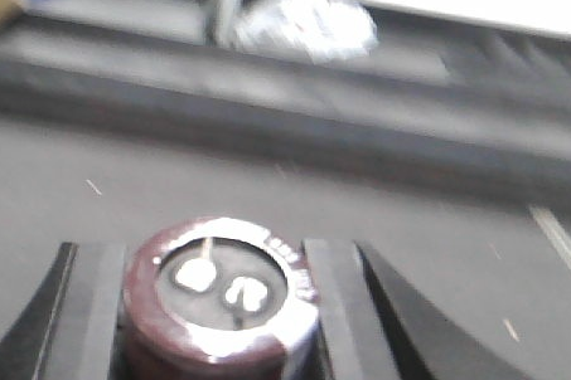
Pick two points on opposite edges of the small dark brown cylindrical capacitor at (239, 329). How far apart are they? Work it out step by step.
Actual span ≈ 2.7 cm
Opposite edges: (126, 329), (314, 329)
Apparent span = 314 - 126 = 188 px
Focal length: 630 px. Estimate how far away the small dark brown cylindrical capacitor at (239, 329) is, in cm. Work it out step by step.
Depth = focal length * actual span / apparent span = 630 * 2.7 / 188 = 9.0 cm
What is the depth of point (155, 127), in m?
0.716
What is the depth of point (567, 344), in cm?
53.7
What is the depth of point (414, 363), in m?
0.082
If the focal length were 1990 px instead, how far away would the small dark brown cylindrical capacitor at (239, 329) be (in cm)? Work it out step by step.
Depth = focal length * actual span / apparent span = 1990 * 2.7 / 188 = 28.6 cm
